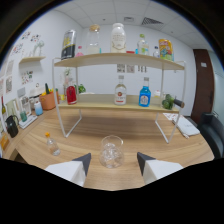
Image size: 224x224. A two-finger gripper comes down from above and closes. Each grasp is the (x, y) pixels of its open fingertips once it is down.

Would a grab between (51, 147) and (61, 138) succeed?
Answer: No

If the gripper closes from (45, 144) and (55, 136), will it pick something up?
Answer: Yes

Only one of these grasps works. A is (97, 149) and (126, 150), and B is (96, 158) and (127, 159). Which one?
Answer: A

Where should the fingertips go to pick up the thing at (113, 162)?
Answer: [[97, 150], [126, 150]]

